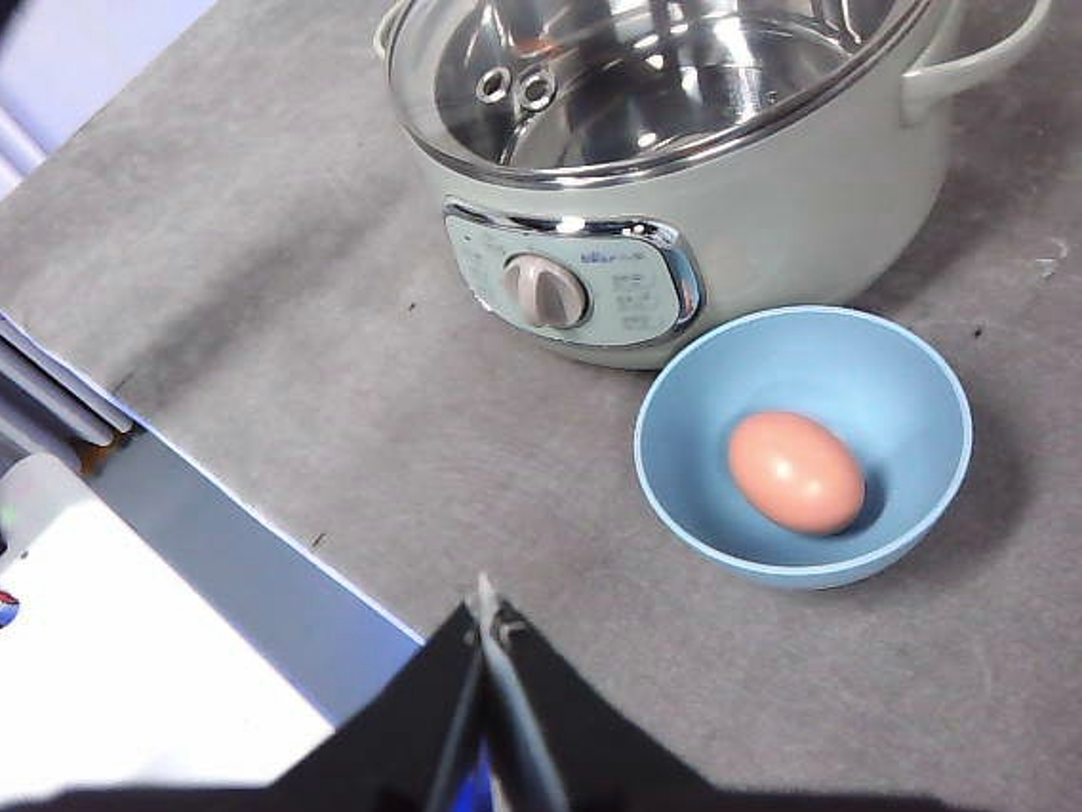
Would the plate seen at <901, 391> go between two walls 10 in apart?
yes
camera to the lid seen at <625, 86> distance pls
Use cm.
approximately 46.3 cm
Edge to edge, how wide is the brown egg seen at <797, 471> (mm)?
approximately 41 mm
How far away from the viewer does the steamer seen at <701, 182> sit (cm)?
approximately 31.2 cm
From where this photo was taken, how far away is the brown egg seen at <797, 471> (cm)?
approximately 33.4 cm
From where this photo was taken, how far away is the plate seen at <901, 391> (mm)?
approximately 343 mm
